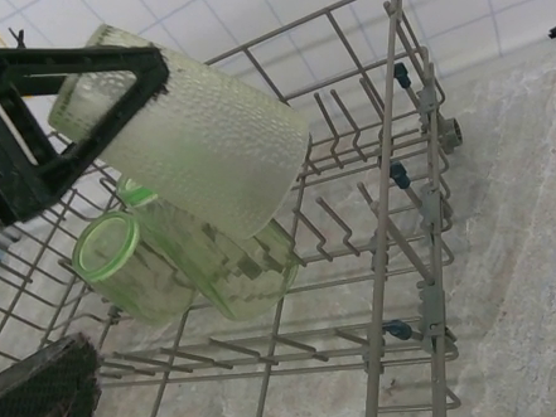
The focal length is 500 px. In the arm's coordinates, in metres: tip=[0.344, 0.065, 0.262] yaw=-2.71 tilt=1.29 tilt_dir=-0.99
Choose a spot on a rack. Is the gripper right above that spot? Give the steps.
Rack: at (367, 216)
Spot straight below the gripper: below the picture
Error right in the picture ~ -0.096 m
Error up in the picture ~ 0.270 m
Picture right, in the arm's axes = (cos(yaw), sin(yaw)) = (cos(-2.71), sin(-2.71)) = (-0.908, -0.418)
Picture up, in the arm's axes = (-sin(yaw), cos(yaw)) = (0.418, -0.908)
Move = error right * picture right + error up * picture up = -0.096 * (-0.908, -0.418) + 0.270 * (0.418, -0.908) = (0.200, -0.205) m
Goal = tip + move = (0.344, 0.065) + (0.200, -0.205) = (0.544, -0.140) m
Distance to move = sqrt(0.200**2 + (-0.205)**2) = 0.286 m
Lined up (within 0.02 m)? 0.286 >= 0.02, so no
